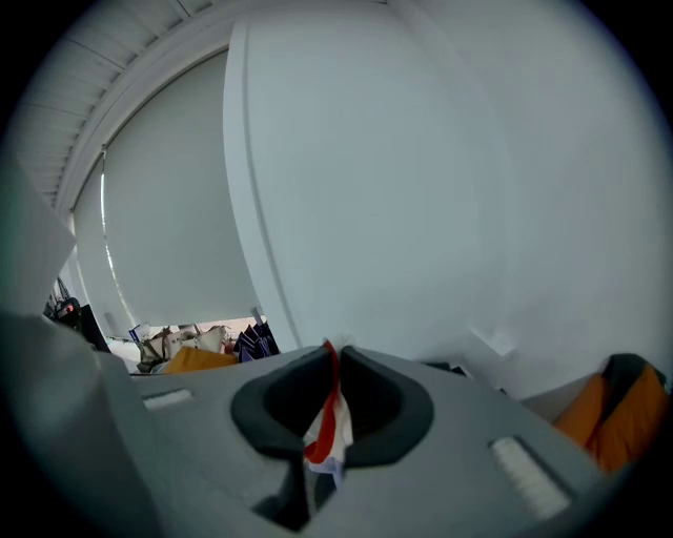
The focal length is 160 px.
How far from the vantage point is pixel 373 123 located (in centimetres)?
44.5

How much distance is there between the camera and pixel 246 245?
0.511 m

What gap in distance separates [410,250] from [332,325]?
1.395 ft

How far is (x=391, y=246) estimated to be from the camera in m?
0.560

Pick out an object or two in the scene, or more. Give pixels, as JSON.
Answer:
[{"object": "striped cloth", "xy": [323, 435]}]

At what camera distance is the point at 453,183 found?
50.5 cm

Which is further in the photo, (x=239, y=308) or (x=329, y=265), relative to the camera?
(x=239, y=308)

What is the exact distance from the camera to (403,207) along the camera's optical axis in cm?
52.6

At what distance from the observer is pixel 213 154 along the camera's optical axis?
54.1cm

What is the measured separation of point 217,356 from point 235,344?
171 millimetres

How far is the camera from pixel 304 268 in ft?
1.853

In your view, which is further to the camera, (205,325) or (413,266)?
(205,325)

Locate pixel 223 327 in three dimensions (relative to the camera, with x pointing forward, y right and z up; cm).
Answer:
(74.0, -65.0, -32.2)

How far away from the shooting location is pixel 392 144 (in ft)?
1.530

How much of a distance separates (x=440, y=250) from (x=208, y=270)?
107.7 cm

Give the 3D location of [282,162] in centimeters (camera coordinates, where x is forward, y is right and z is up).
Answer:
(46.9, -19.9, 37.0)

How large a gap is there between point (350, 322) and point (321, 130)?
73.0 cm

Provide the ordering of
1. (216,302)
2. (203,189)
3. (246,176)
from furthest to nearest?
1. (216,302)
2. (203,189)
3. (246,176)
